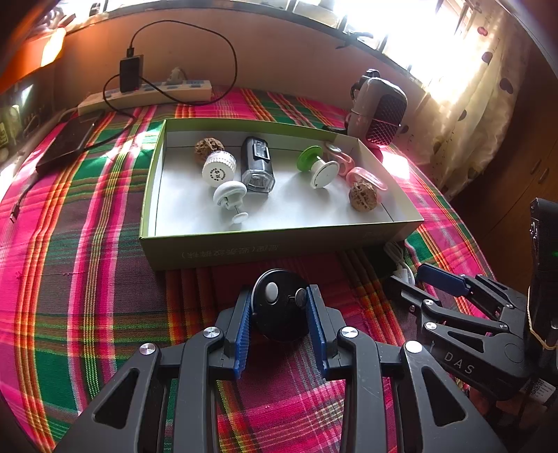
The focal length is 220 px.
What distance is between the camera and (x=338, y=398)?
101 mm

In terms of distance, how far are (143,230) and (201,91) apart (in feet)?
1.04

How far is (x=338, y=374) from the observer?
65 millimetres

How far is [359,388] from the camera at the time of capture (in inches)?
1.94

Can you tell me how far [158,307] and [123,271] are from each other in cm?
3.5

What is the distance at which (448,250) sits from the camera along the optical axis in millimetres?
234

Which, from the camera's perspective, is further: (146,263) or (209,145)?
(209,145)

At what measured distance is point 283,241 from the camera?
0.13 m

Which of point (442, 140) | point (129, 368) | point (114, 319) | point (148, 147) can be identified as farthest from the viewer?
point (442, 140)

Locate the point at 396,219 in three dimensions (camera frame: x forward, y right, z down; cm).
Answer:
(21.9, 13.4, -2.0)

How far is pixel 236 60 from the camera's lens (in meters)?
0.35

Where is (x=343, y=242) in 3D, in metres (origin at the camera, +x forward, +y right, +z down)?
(0.161, 0.050, 0.005)

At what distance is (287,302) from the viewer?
11.1 cm

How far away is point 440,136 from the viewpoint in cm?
52.5

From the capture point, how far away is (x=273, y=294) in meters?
0.11

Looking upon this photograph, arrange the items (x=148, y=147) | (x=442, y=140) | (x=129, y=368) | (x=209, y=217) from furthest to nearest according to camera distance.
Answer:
(x=442, y=140) → (x=148, y=147) → (x=209, y=217) → (x=129, y=368)

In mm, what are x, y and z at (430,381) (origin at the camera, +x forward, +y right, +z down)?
(47, 52, 50)

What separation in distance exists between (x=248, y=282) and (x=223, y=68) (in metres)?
0.47

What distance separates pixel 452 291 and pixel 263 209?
0.19m

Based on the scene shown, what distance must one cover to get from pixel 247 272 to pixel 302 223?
67mm

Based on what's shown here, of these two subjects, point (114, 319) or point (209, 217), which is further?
point (209, 217)

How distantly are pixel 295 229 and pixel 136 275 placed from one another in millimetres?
105

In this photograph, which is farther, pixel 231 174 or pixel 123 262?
pixel 231 174
